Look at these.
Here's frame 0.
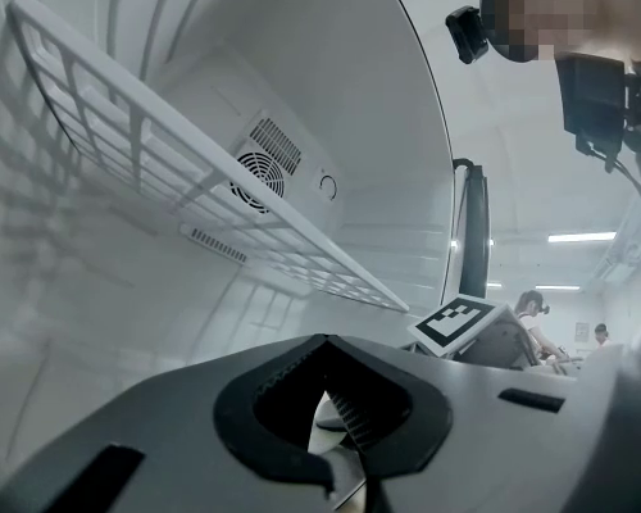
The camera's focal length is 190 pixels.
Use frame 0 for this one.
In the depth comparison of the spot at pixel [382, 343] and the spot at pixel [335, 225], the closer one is the spot at pixel [382, 343].
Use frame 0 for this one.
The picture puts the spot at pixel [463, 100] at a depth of 65 inches.
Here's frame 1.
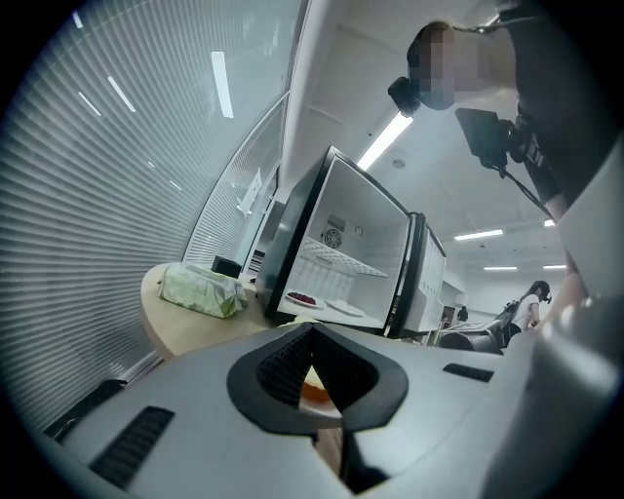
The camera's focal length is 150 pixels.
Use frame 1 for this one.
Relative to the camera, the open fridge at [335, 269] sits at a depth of 24 inches.
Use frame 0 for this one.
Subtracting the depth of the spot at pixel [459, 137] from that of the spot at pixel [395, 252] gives -72 inches.
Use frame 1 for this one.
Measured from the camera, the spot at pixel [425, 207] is 121 inches away.
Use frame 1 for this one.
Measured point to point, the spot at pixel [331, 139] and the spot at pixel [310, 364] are 132 inches apart.
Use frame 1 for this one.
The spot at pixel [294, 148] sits 99 inches from the camera.
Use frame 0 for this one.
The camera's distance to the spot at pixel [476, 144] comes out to 81 inches.
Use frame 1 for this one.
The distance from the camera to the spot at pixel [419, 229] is 19 inches.
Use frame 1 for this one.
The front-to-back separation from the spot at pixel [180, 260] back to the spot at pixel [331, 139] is 70 inches.
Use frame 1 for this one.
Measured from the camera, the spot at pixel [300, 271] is 21 inches away.
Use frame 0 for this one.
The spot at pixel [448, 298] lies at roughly 9 inches from the camera.
